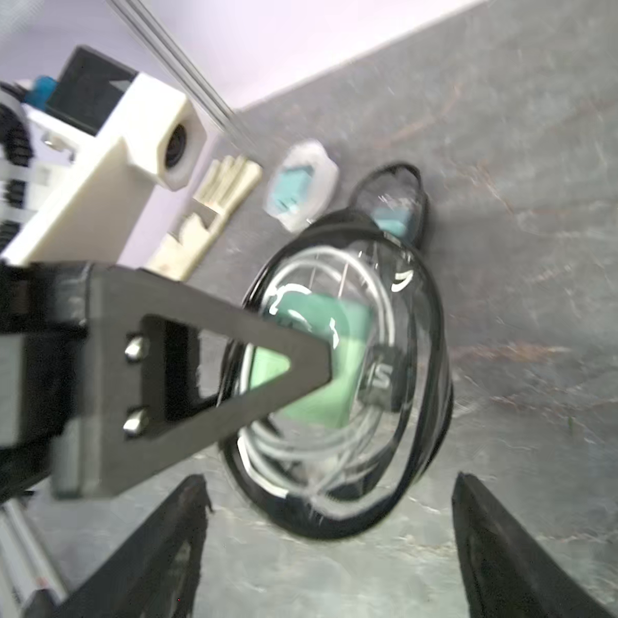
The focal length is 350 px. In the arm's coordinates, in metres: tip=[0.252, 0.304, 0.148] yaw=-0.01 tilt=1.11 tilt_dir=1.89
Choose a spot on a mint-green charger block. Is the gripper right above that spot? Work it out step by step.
Mint-green charger block: pixel (343, 343)
Where the gripper would land: (363, 502)
Offset right in the image ≈ 0.005 m (measured in the arm's xy plane; from this camera angle, the point appears left of the landing spot)
Offset up in the image ≈ 0.043 m
Image right, in the arm's axes = (cos(yaw), sin(yaw)) = (cos(-0.01), sin(-0.01)) = (1.000, -0.010)
Image up, in the arm's axes = (-sin(yaw), cos(yaw)) = (0.010, 1.000)
Move = offset right × image right + offset up × image up = 0.005 × (1.000, -0.010) + 0.043 × (0.010, 1.000) = (0.005, 0.043) m
Goal = tip + move = (0.252, 0.304) + (0.005, 0.043) = (0.257, 0.347) m
Distance to move = √(0.005² + 0.043²) = 0.043 m
Lined up (within 0.02 m)? 0.043 ≥ 0.02, so no
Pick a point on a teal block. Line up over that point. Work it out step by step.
Teal block: pixel (300, 185)
Where the gripper would land: (363, 502)
Offset right in the image ≈ -0.119 m
Offset up in the image ≈ 0.304 m
Image right, in the arm's axes = (cos(yaw), sin(yaw)) = (cos(-0.01), sin(-0.01)) = (1.000, -0.010)
Image up, in the arm's axes = (-sin(yaw), cos(yaw)) = (0.010, 1.000)
Move = offset right × image right + offset up × image up = -0.119 × (1.000, -0.010) + 0.304 × (0.010, 1.000) = (-0.116, 0.305) m
Goal = tip + move = (0.252, 0.304) + (-0.116, 0.305) = (0.136, 0.609) m
Distance to move = √((-0.116)² + 0.305²) = 0.326 m
Lined up already (within 0.02 m)? 0.326 ≥ 0.02, so no
